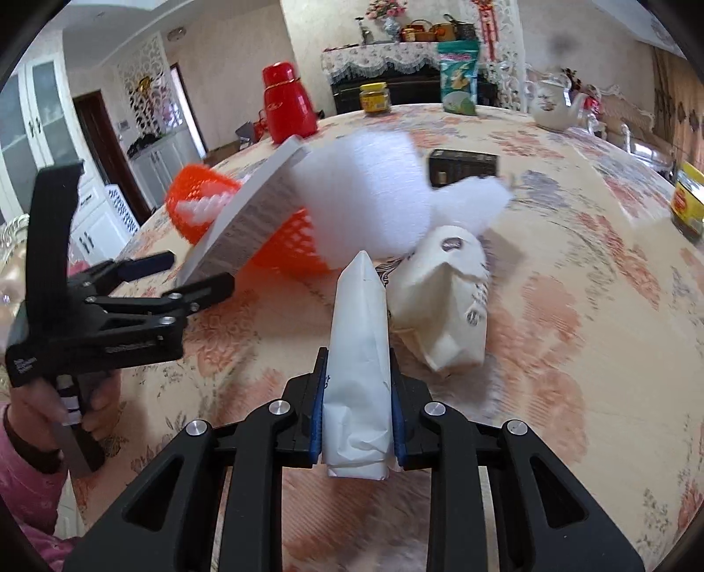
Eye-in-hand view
the depth at the folded white paper packet, in cm? Leave out the unit. 9.4
How wide is the folded white paper packet, so I know how far to open the claw, in cm? Leave out the unit. 2.2
Which is nearest the camera out of the crumpled paper cup and the black box? crumpled paper cup
